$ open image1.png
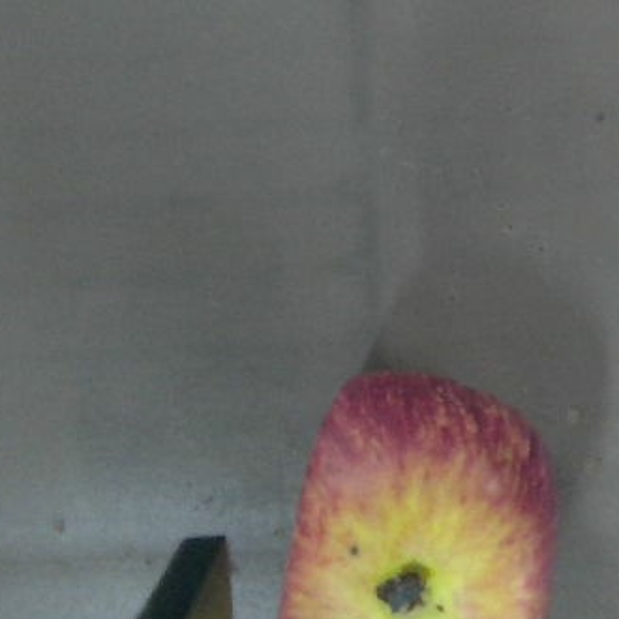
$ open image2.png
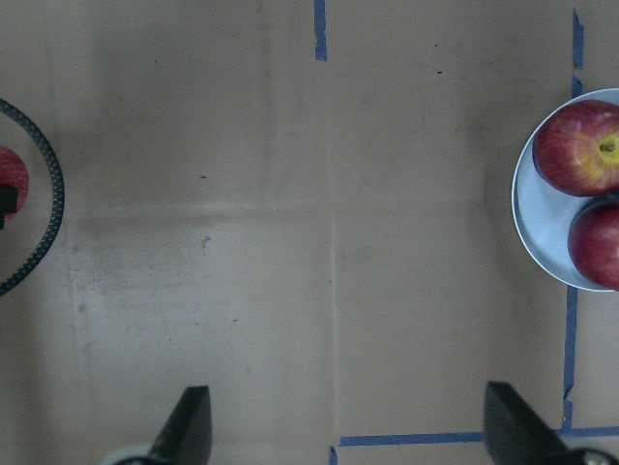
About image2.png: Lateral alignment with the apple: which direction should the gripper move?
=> right
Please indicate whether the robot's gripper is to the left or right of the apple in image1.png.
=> right
